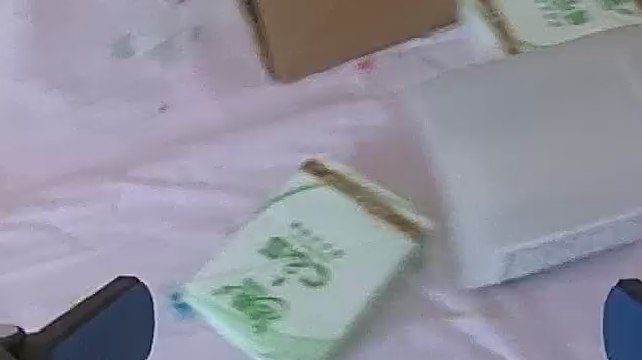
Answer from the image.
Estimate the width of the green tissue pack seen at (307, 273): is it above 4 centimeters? Yes
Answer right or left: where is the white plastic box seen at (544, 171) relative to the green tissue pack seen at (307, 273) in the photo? Right
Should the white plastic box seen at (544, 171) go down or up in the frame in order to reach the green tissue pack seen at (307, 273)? Down
